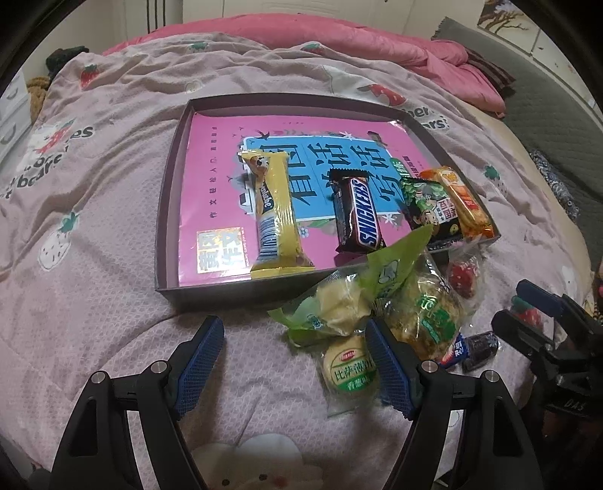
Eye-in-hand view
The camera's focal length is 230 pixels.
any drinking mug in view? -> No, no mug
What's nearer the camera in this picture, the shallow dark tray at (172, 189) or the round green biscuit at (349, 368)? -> round green biscuit
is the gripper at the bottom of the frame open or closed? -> It's open
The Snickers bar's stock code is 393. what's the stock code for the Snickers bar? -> The Snickers bar's stock code is 393.
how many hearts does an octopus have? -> Three hearts
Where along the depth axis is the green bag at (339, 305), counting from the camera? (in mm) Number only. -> 117
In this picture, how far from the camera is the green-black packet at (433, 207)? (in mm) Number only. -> 174
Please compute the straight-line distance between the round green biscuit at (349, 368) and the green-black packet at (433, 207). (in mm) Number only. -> 149
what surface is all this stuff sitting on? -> It's on a bed with a pale patterned cover.
